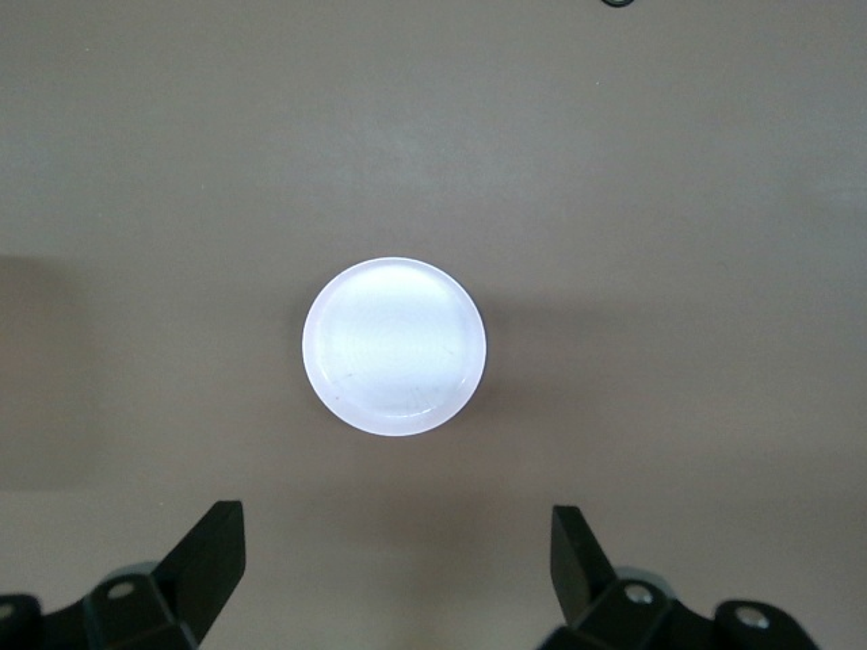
**In this picture, the round white plate near [394, 347] is left of the gripper or right? Answer in a sentence.**
For the round white plate near [394, 347], it's left.

**In the approach direction, what's the distance between the fingertips and the round white plate near [394, 347]? Tell me briefly.**
0.378 m forward.

